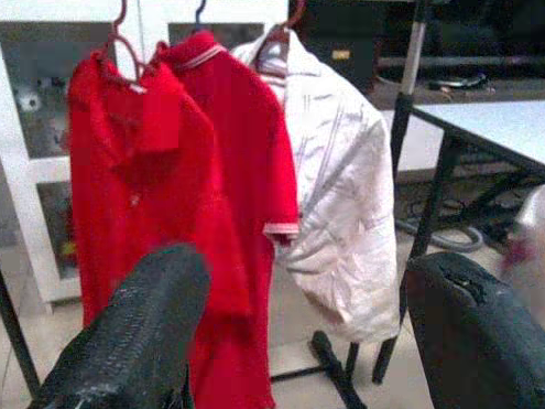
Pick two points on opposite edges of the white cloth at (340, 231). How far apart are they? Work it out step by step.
Real size ≈ 47.2 cm
Endpoints: (299, 40), (364, 341)
Size in pixels = sqrt((364 - 299)^2 + (341 - 40)^2) = 308 px
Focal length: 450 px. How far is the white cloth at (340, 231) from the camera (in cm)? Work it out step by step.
Distance from the camera = focal length * real size / size in pixels = 450 * 47.2 / 308 = 69.0 cm
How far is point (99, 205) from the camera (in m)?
0.636
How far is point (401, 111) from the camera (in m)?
0.723
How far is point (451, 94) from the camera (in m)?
1.239
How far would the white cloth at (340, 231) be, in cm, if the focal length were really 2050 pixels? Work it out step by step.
Distance from the camera = focal length * real size / size in pixels = 2050 * 47.2 / 308 = 314.2 cm
